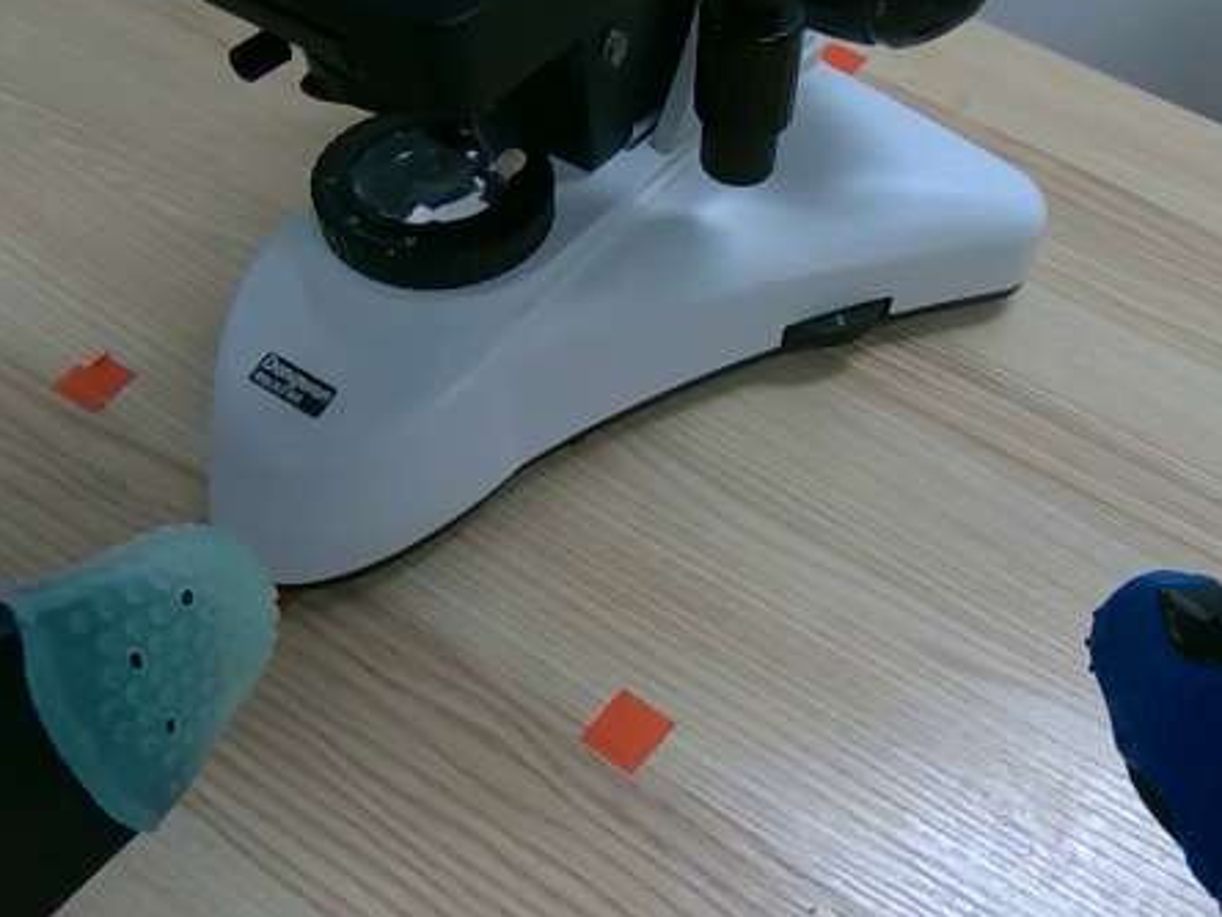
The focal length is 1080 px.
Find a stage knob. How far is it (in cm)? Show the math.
Location: (738, 53)
Edge pixels: (696, 53), (798, 60)
Apparent size = √((798 − 696)² + (60 − 53)²) = 102 px
Actual size ≈ 2.6 cm
Distance = focal length × actual size / apparent size = 1080 × 2.6 / 102 = 27.5 cm
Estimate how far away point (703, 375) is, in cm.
36.5
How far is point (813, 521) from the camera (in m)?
0.35
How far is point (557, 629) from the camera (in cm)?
31.8
